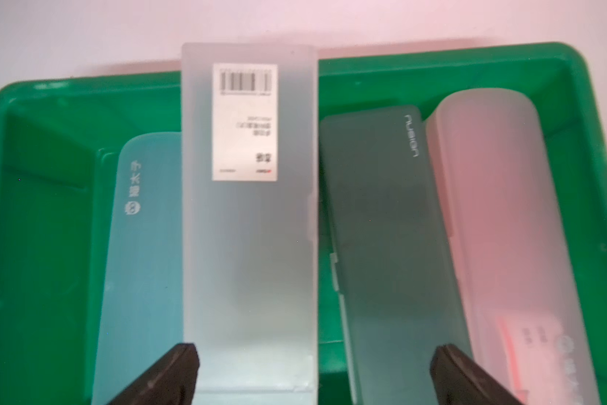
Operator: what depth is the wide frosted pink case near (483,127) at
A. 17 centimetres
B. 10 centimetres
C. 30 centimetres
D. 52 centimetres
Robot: A
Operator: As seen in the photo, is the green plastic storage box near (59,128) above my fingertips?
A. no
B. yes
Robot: B
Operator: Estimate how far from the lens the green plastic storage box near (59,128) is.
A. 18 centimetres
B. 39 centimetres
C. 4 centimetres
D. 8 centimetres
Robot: A
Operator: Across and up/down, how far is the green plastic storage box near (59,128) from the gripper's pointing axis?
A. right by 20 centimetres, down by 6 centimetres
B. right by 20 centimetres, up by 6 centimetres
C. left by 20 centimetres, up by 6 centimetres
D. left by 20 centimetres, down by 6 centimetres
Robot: C
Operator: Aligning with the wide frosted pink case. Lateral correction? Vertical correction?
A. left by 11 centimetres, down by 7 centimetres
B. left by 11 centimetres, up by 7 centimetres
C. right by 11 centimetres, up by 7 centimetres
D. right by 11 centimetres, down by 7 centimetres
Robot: C
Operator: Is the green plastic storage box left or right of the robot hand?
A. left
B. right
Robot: A
